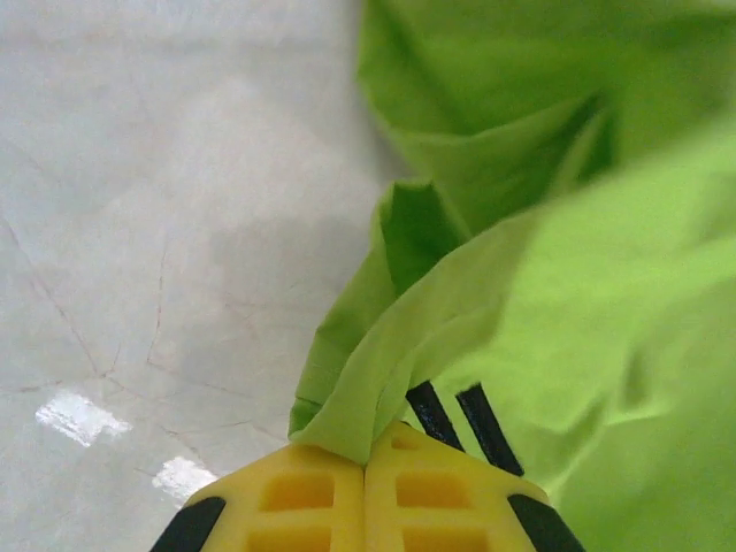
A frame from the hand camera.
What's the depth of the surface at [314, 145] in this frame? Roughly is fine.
Estimated at 6 inches.

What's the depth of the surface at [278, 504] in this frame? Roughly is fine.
Estimated at 3 inches.

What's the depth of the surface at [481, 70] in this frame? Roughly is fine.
Estimated at 6 inches.

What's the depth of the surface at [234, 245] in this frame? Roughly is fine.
Estimated at 6 inches.

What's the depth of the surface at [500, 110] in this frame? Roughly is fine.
Estimated at 6 inches.

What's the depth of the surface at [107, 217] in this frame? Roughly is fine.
Estimated at 5 inches.

